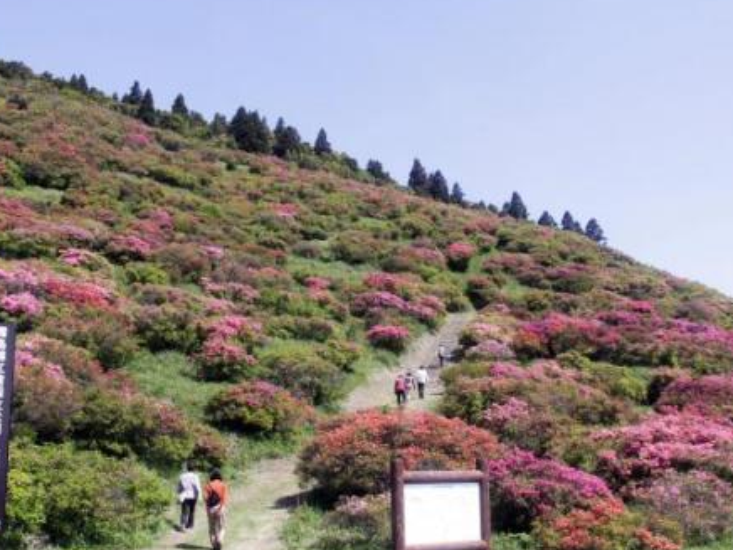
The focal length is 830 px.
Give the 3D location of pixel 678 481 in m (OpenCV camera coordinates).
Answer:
(6.20, 4.11, 16.45)

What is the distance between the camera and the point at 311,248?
4693cm

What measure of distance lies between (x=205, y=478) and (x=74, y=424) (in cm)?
307

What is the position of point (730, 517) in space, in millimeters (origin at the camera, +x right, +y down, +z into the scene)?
(6744, 4486, 15317)

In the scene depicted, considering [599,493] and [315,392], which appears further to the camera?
[315,392]

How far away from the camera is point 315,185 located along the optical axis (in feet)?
216

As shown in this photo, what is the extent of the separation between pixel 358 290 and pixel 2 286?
1837 centimetres

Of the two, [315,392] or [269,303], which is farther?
[269,303]

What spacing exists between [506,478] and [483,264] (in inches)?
1449

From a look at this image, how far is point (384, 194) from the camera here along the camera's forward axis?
68575mm

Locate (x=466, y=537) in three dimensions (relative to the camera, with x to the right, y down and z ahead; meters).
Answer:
(1.47, 3.86, 12.19)

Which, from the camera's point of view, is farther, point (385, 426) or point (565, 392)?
point (565, 392)

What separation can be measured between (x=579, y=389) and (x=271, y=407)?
32.8 feet

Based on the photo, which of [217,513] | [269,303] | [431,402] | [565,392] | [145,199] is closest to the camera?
[217,513]

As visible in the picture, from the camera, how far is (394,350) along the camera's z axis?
112ft

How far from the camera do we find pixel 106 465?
15.5 metres

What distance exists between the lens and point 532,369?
96.2 feet

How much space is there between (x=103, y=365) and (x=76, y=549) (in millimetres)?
10325

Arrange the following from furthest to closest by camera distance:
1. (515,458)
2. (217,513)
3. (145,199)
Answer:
(145,199), (515,458), (217,513)

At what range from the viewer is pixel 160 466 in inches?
723

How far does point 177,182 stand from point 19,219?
808 inches

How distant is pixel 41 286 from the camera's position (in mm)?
26603

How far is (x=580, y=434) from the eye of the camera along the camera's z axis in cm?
2020
